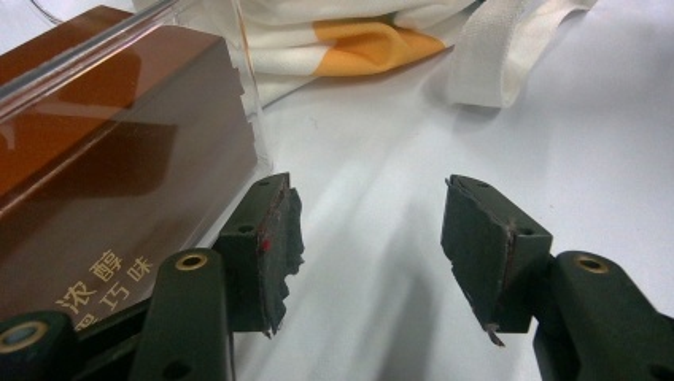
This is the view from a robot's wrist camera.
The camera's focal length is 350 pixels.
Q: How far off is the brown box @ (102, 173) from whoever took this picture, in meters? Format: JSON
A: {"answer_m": 0.077}
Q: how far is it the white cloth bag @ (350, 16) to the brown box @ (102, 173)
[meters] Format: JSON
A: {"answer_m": 0.125}
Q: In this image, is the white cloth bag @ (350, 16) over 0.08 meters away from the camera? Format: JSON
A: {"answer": true}
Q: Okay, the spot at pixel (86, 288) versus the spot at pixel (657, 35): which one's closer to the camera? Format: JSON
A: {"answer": "spot at pixel (86, 288)"}
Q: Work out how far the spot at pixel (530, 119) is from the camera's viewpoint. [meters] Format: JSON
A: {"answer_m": 0.168}
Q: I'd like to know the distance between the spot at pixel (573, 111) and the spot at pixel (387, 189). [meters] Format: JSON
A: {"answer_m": 0.110}
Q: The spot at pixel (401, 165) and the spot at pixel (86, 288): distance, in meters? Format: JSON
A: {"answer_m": 0.115}
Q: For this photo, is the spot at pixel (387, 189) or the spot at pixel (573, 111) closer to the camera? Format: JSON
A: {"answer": "spot at pixel (387, 189)"}
